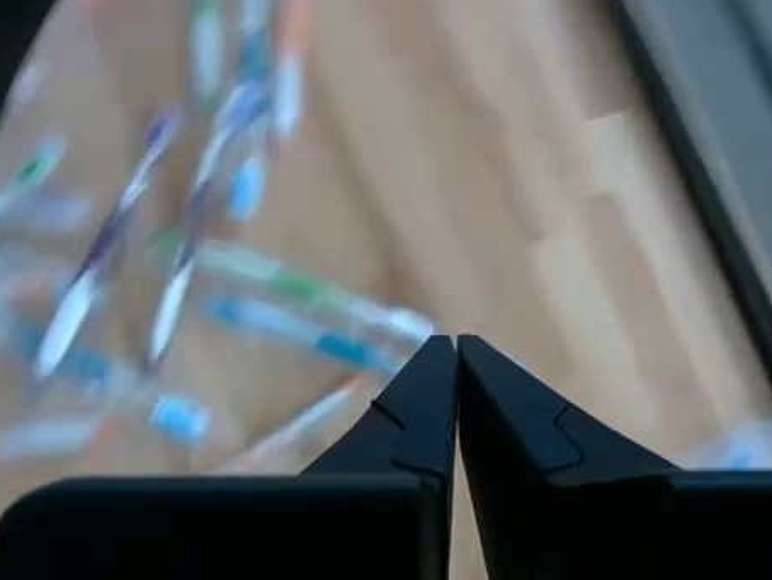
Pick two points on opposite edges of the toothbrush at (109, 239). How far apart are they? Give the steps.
Actual size ≈ 18.0 cm
Edge pixels: (37, 379), (174, 113)
Size in the image = √((174 - 37)² + (379 - 113)²) = 299 px
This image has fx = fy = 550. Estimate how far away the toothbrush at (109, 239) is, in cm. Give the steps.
Depth = focal length × actual size / size in the image = 550 × 18.0 / 299 = 33.1 cm
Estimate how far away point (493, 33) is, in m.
0.412
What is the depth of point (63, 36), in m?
0.350
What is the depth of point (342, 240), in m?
0.367
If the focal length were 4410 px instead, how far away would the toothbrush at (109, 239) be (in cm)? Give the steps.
Depth = focal length × actual size / size in the image = 4410 × 18.0 / 299 = 265.5 cm
